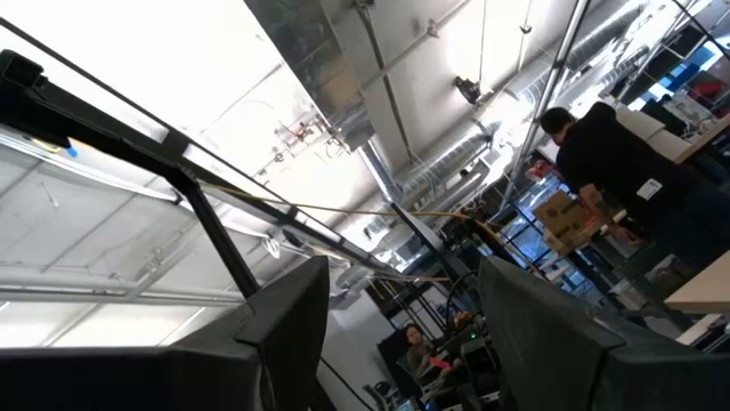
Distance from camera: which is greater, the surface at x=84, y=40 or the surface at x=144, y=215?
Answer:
surface at x=144, y=215
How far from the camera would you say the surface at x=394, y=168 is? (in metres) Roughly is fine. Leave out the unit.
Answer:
4.0
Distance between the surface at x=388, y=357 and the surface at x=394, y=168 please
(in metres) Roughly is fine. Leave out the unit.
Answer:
1.9
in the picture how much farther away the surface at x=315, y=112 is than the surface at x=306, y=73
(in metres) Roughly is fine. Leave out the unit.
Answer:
0.7
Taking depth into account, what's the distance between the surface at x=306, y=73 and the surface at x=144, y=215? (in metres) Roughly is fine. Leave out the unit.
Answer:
1.5
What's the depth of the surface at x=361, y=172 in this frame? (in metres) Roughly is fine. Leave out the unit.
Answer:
3.6
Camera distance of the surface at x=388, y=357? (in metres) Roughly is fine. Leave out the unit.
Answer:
3.7
